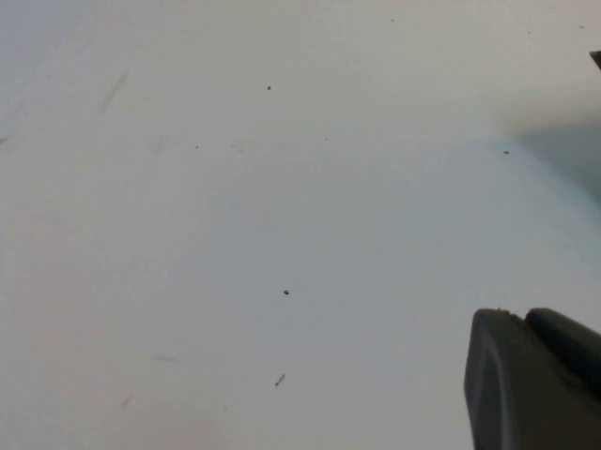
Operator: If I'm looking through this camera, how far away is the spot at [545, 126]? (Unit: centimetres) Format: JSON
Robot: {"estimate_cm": 33.2}
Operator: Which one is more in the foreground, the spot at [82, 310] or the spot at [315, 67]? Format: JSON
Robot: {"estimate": "spot at [82, 310]"}
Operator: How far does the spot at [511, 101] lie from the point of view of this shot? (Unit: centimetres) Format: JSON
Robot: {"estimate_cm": 35.1}
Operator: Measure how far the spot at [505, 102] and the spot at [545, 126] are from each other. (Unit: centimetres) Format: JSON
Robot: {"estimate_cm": 3.0}
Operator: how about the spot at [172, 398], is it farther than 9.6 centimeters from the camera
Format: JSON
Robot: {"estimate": true}
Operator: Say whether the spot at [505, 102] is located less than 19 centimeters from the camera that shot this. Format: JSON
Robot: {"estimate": false}
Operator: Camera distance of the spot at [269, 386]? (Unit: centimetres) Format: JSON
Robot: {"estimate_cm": 23.3}
